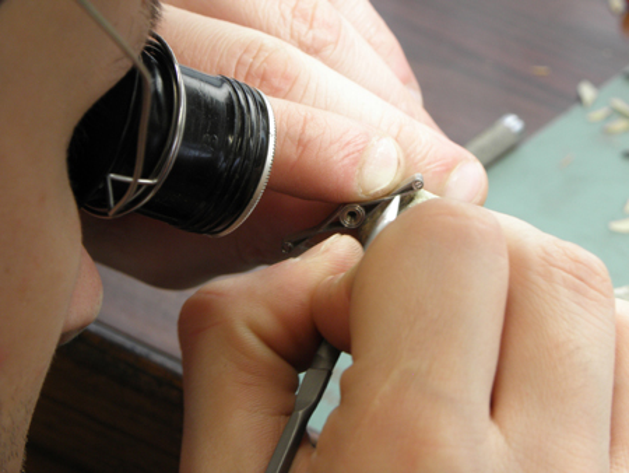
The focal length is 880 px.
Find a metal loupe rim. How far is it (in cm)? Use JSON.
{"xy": [262, 175], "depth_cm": 19.4}
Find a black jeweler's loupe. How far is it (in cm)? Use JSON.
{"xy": [176, 147], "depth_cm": 17.9}
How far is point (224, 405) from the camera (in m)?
0.183
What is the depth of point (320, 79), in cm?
24.2
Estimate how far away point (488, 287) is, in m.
0.160
